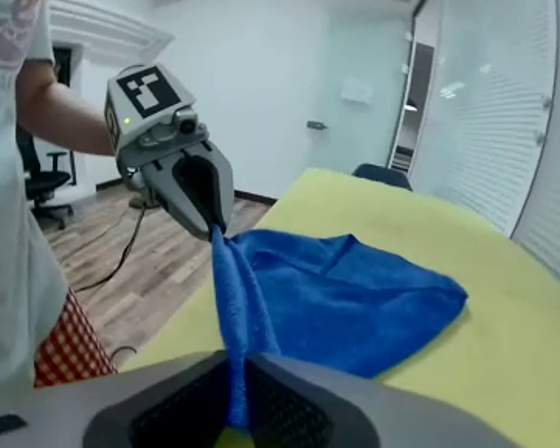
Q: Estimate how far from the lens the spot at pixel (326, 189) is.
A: 0.54 m
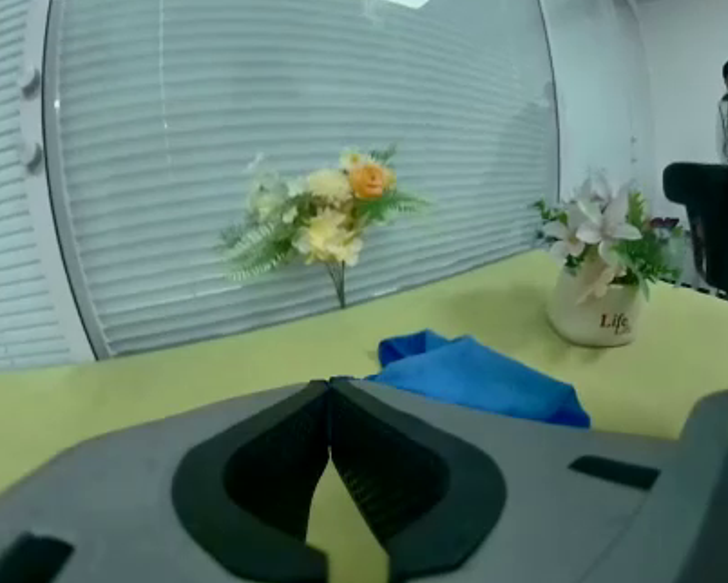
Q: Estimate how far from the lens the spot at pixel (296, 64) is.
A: 0.28 m
